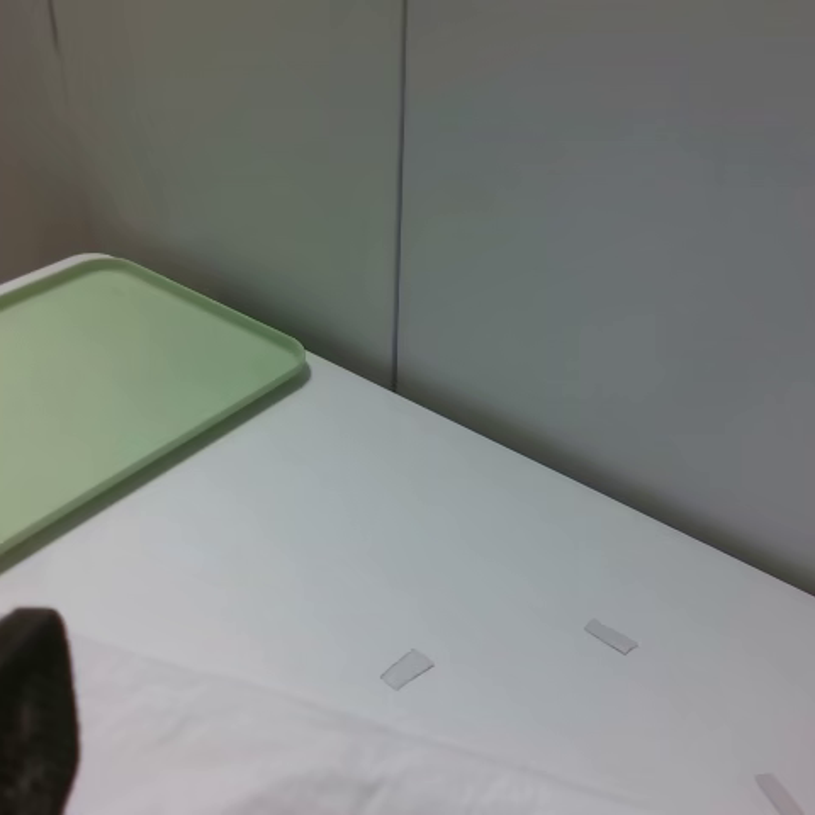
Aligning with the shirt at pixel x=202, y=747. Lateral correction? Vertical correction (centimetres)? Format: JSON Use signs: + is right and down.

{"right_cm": -11.8, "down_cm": 27.4}

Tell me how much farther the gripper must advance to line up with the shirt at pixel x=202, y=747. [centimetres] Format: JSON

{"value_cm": 31.1}

